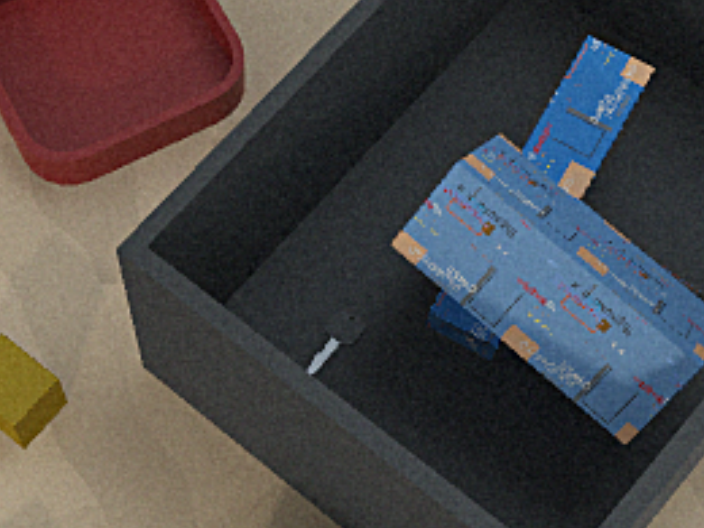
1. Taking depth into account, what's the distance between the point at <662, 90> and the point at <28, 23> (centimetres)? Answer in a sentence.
The segment joining the point at <662, 90> and the point at <28, 23> has a length of 43.5cm.
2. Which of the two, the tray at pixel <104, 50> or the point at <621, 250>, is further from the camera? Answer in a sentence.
Of the tray at pixel <104, 50> and the point at <621, 250>, the one sitting further away is the tray at pixel <104, 50>.
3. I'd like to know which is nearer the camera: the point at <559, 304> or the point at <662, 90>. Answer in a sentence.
In the comparison between the point at <559, 304> and the point at <662, 90>, the closer to the camera is the point at <559, 304>.
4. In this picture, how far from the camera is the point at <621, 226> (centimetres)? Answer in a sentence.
Looking through the camera, the point at <621, 226> is about 109.3cm away.
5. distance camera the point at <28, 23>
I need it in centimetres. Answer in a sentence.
The picture puts the point at <28, 23> at a depth of 115.2cm.
